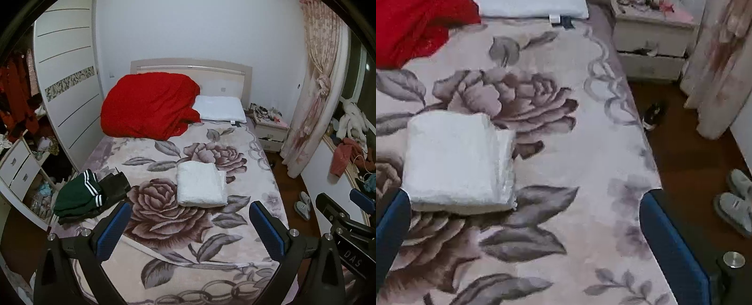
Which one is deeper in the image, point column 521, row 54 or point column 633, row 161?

point column 521, row 54

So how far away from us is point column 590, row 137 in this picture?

115 centimetres

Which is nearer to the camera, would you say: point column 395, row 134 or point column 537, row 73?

point column 395, row 134

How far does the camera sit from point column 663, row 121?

207 centimetres

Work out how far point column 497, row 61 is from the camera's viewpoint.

132 centimetres

